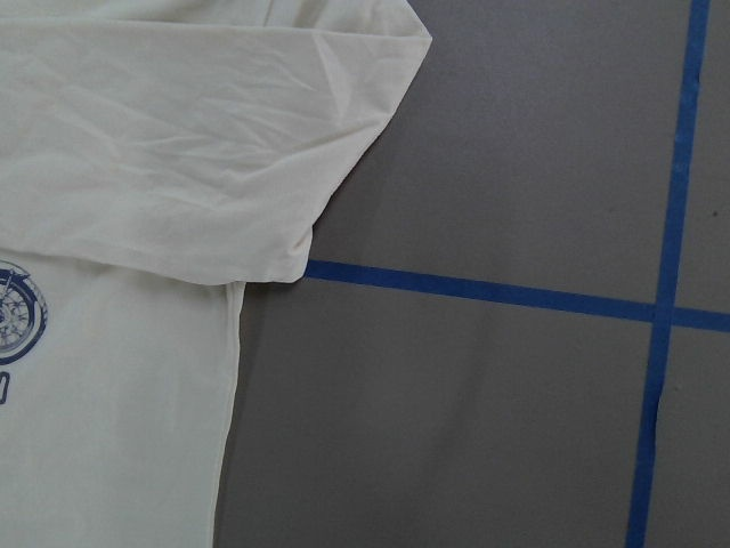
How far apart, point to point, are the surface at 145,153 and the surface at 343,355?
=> 150 millimetres
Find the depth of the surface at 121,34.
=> 284 millimetres
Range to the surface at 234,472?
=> 278 millimetres
